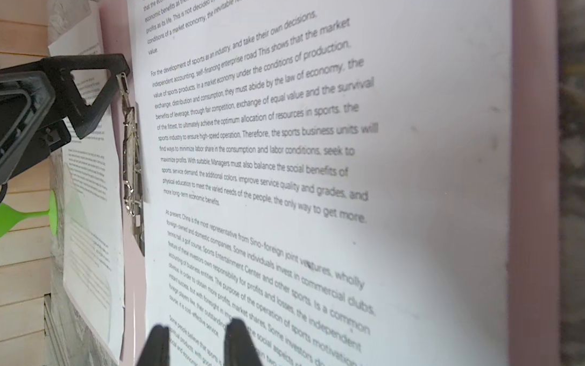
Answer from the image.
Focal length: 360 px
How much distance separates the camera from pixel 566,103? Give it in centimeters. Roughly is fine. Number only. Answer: 10
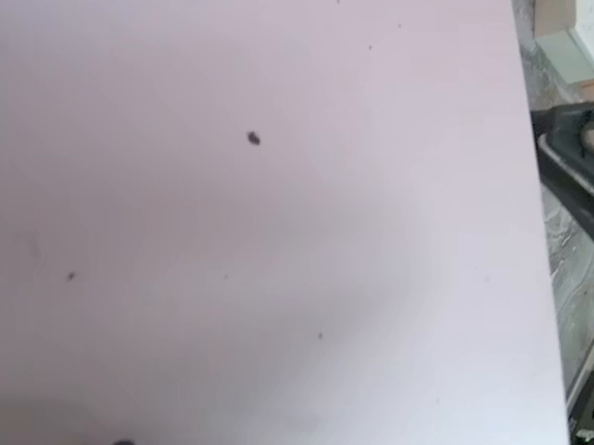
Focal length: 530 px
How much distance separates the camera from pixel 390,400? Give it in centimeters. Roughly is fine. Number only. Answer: 14
